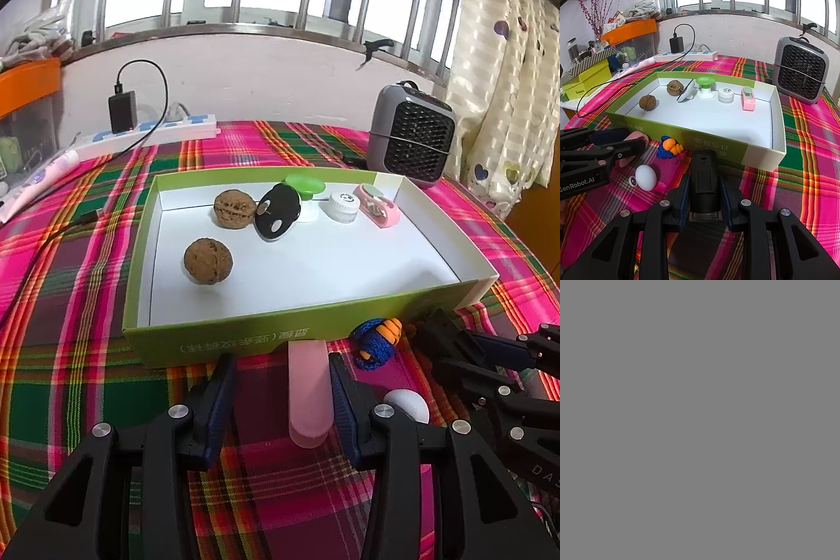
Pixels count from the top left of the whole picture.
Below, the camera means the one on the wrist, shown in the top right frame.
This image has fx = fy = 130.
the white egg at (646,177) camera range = 11.0 centimetres
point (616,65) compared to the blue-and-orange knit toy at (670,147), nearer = The blue-and-orange knit toy at (670,147)
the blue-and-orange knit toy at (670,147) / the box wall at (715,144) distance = 4.6 centimetres
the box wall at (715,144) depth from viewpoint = 12.3 centimetres
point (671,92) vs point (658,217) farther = Point (671,92)
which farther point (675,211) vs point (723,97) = Point (723,97)
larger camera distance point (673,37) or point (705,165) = Point (673,37)
